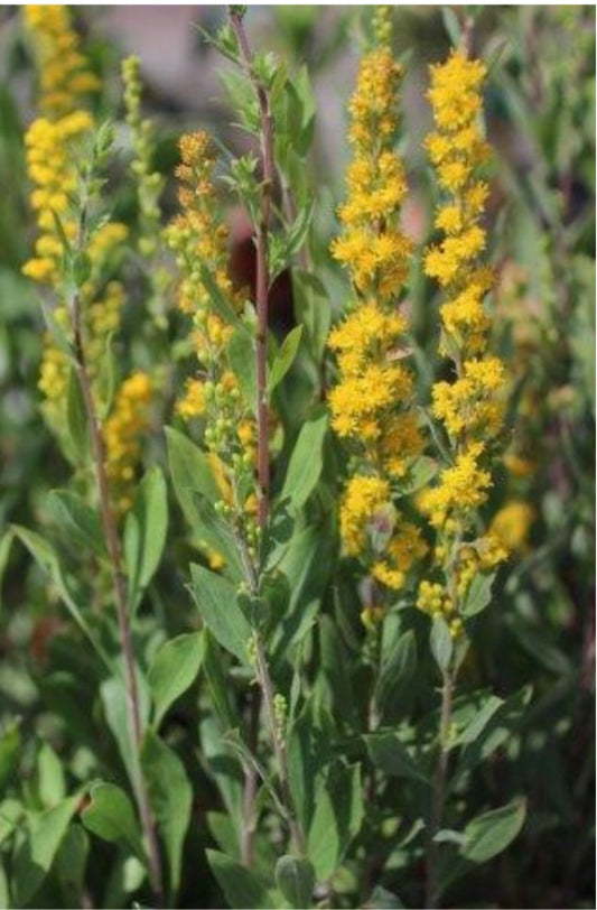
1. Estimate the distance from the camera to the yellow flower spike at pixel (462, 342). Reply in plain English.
The photo places the yellow flower spike at pixel (462, 342) at a depth of 73.4 centimetres.
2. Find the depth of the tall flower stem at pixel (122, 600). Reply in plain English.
Relative to the camera, the tall flower stem at pixel (122, 600) sits at a depth of 81.4 centimetres.
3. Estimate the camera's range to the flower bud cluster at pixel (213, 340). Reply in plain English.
The z-distance from the camera to the flower bud cluster at pixel (213, 340) is 74.4 centimetres.
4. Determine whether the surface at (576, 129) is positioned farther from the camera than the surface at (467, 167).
yes
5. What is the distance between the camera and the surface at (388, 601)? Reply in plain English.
The distance between the lens and the surface at (388, 601) is 78.9 centimetres.
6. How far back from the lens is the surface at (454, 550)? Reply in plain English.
From the viewpoint of this photo, the surface at (454, 550) is 74.6 centimetres away.
